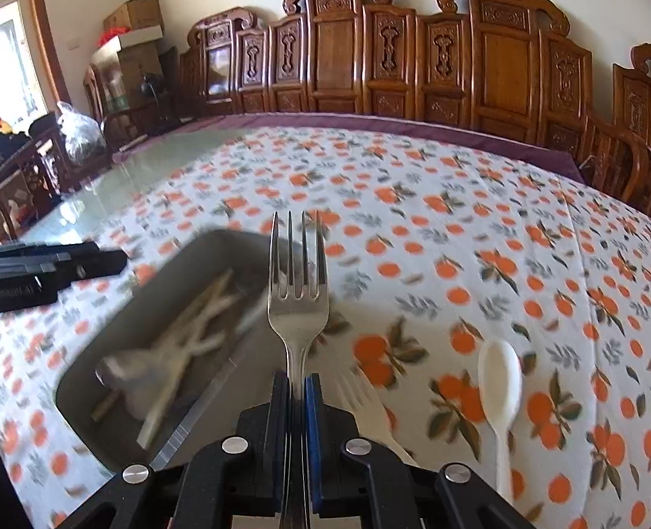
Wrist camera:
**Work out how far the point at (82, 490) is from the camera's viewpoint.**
5.4 inches

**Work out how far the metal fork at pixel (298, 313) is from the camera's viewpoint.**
5.5 inches

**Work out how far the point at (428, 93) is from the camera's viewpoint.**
42.4 inches

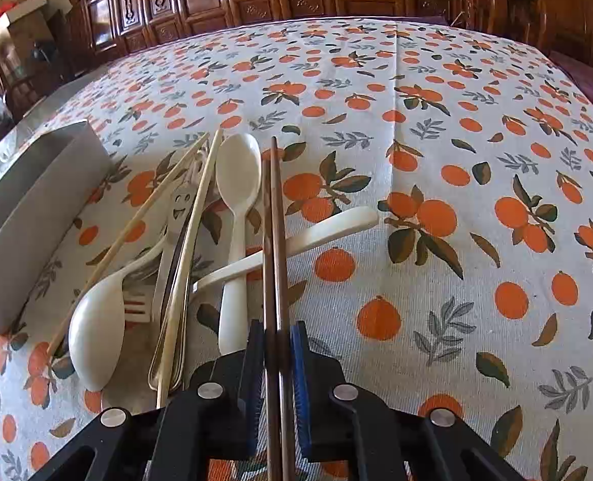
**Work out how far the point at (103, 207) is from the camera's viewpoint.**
8.9 inches

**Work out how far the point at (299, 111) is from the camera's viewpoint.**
10.4 inches

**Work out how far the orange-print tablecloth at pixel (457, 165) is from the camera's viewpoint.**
7.6 inches

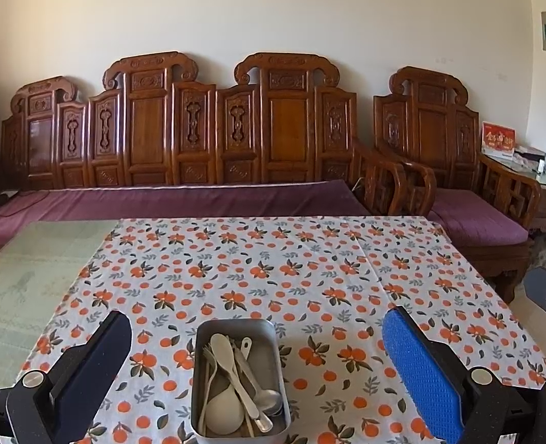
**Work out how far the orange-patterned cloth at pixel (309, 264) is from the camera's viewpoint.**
28.4 inches

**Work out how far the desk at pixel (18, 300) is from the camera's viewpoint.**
20.7 inches

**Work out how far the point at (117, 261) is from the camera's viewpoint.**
27.6 inches

